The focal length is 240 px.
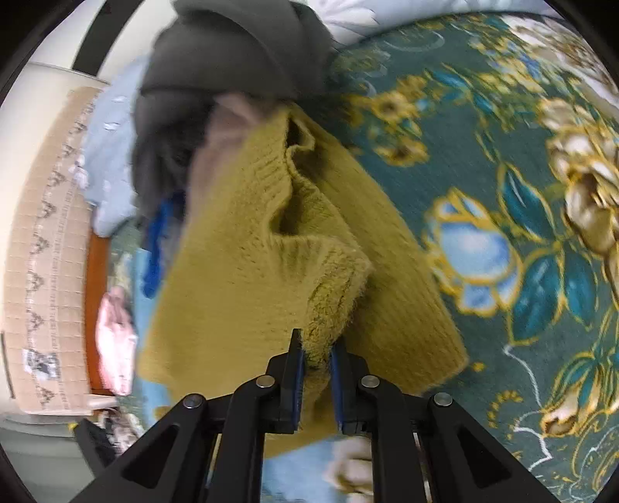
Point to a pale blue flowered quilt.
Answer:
(108, 163)

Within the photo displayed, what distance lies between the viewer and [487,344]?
0.124 metres

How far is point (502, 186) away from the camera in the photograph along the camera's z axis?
0.417 ft

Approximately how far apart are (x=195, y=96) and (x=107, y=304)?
622 millimetres

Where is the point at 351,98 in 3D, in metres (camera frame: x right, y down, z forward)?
(0.045, -0.185, 0.209)

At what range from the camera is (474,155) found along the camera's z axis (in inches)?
5.51

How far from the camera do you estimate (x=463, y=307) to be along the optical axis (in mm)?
139

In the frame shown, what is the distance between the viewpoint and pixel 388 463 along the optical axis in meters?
0.042

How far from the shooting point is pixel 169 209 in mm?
371

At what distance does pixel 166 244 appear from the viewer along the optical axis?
36.5 centimetres

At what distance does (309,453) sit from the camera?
186 millimetres

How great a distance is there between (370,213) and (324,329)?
88 millimetres

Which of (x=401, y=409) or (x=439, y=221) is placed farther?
(x=439, y=221)

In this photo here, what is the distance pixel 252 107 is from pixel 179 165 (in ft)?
0.384

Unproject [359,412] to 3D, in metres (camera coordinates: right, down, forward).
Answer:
(0.016, 0.047, 0.065)

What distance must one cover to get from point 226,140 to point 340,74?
164 millimetres

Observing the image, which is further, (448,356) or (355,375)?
(448,356)

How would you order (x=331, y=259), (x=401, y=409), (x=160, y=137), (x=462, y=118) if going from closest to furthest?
(x=401, y=409)
(x=331, y=259)
(x=462, y=118)
(x=160, y=137)

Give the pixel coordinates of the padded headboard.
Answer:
(42, 232)
